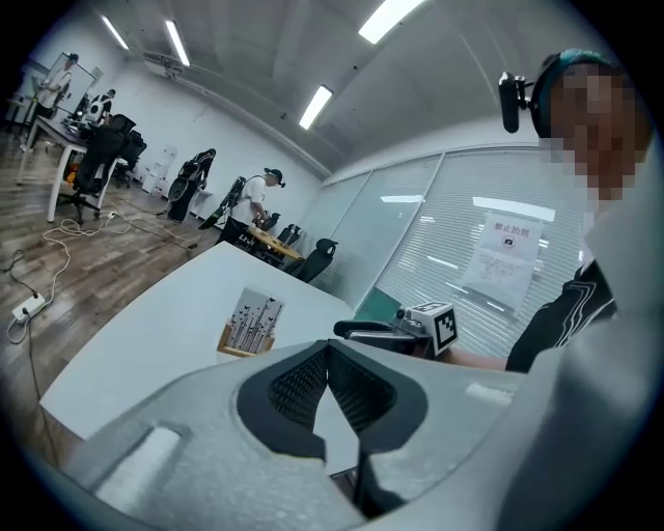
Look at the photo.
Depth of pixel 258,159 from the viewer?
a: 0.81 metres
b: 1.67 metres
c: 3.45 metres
c: 3.45 metres
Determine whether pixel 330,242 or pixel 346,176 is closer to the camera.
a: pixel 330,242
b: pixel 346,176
a: pixel 330,242
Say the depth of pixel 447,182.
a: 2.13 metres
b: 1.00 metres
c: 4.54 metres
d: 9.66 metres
b: 1.00 metres
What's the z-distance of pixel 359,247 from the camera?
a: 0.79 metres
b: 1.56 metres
b: 1.56 metres
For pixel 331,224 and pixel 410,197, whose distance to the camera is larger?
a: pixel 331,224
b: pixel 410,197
a: pixel 331,224
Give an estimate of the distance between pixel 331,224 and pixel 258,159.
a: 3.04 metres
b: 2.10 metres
a: 3.04 metres
